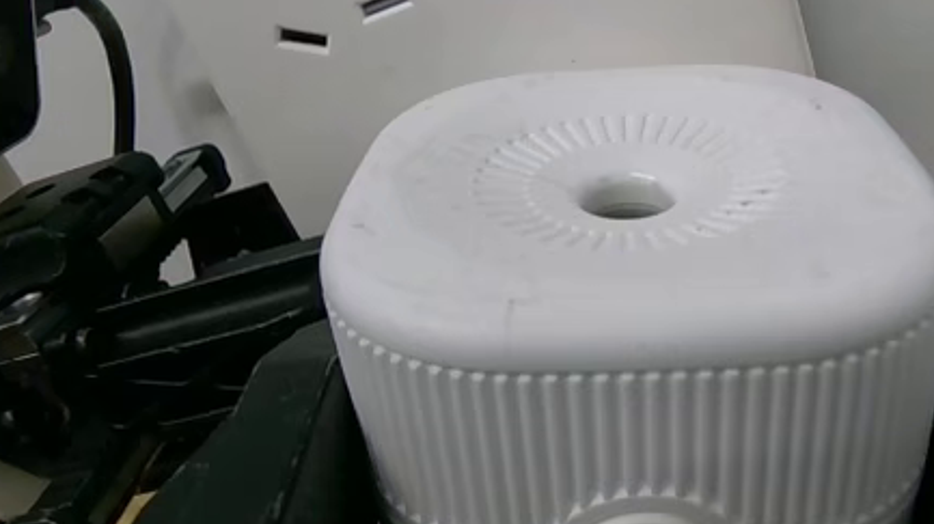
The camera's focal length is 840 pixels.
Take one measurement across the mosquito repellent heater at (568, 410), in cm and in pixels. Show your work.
True size ≈ 4.8 cm
Opposite edges: (356, 410), (932, 410)
Apparent size = 932 - 356 = 576 px
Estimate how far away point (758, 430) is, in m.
0.06
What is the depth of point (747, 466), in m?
0.06
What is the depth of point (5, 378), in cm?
13.0
